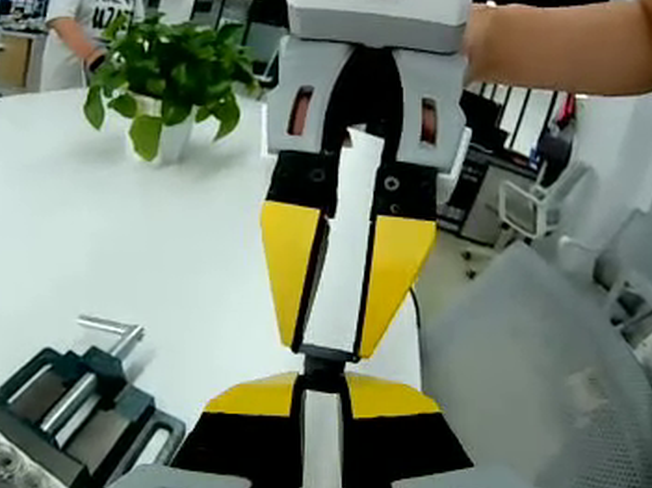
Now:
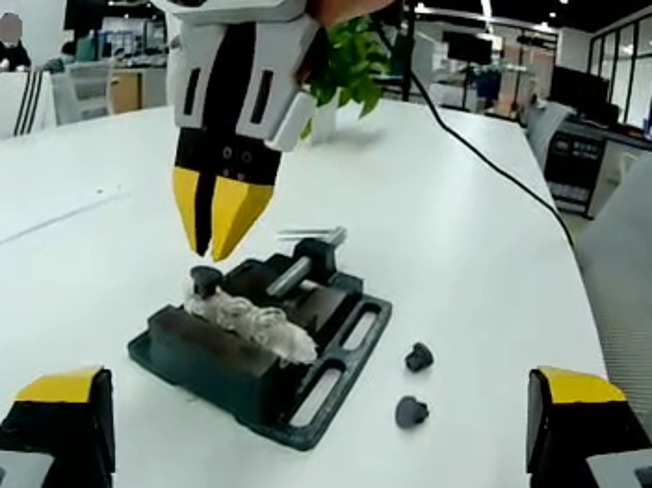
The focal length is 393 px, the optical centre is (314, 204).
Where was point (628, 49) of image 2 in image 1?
hidden
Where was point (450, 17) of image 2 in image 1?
hidden
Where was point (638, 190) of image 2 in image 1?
[509, 287]
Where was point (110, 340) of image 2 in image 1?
out of view
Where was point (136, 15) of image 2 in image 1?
out of view
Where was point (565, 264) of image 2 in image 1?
[406, 356]
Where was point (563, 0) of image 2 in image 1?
hidden
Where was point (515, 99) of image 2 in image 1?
hidden
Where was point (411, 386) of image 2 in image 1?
out of view
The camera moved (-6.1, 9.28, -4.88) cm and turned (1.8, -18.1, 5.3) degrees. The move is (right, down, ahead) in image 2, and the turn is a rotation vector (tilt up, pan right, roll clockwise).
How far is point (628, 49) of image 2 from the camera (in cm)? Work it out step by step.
Match in image 1: hidden, so can't triangulate
Estimated depth ≈ 403.2 cm
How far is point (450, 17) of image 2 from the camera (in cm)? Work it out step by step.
Match in image 1: hidden, so can't triangulate
Estimated depth ≈ 572.6 cm
